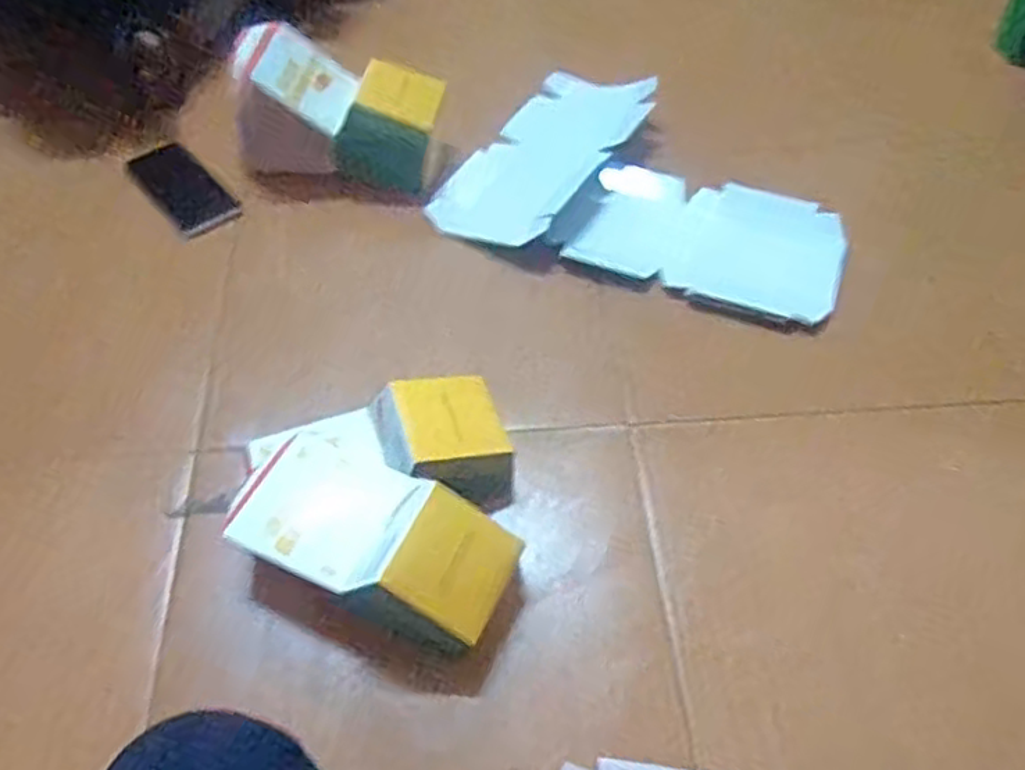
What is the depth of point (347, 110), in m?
0.902
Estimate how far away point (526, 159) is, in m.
0.975
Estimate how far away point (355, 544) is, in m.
0.615
